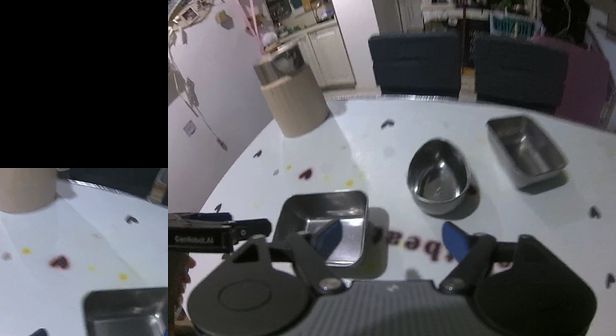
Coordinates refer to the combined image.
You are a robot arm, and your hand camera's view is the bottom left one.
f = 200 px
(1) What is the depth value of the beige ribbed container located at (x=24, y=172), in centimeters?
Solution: Depth: 32.0cm.
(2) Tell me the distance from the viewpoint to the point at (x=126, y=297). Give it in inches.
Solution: It's roughly 9.2in from the lens.
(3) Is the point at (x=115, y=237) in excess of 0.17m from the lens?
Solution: yep
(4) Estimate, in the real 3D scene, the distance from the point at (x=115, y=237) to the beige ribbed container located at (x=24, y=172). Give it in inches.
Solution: ~8.1in
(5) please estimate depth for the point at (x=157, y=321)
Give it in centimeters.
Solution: It's roughly 25.1cm from the lens.
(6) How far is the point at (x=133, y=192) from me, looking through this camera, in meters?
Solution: The depth is 0.831m.
